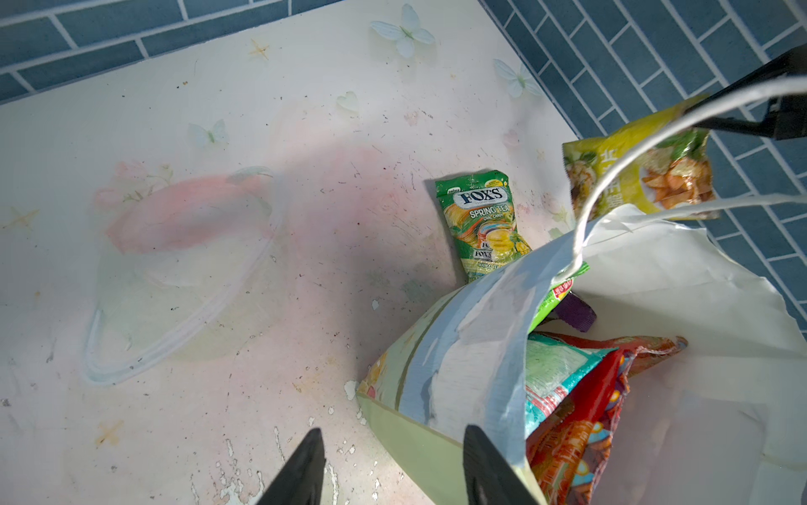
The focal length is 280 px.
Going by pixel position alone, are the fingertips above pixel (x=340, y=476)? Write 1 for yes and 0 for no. 1
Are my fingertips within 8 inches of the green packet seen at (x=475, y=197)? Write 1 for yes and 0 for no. 0
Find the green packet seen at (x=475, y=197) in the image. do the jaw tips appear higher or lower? lower
